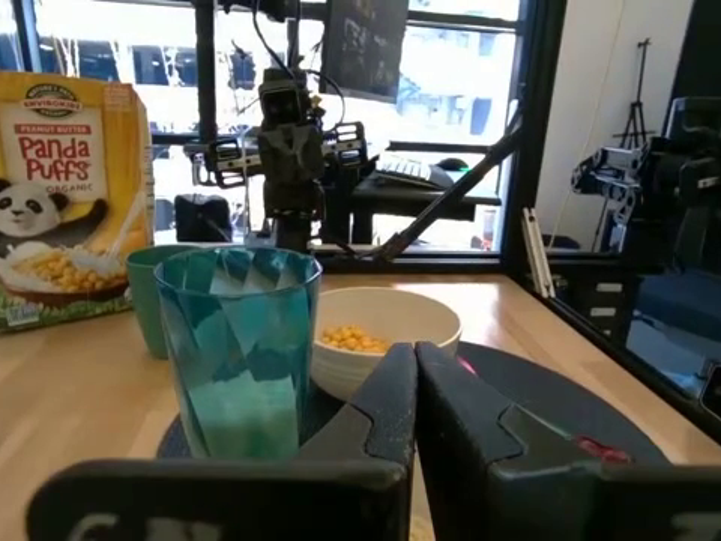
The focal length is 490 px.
Is the spot at x=325, y=447 at a shallower depth than the spot at x=476, y=108?
yes
Is the spot at x=697, y=44 nearer the camera than the spot at x=394, y=379 is?
no
Identify whichever of the spot at x=223, y=495 and the spot at x=404, y=151 lies farther from the camera.
spot at x=404, y=151
How far apart, point to point, are the spot at x=325, y=447 and the spot at x=223, y=495? Measure in centimeters.
2.8
How far away does the spot at x=254, y=283 sit from the point where this was shot? Measure in centimeters.
29.9
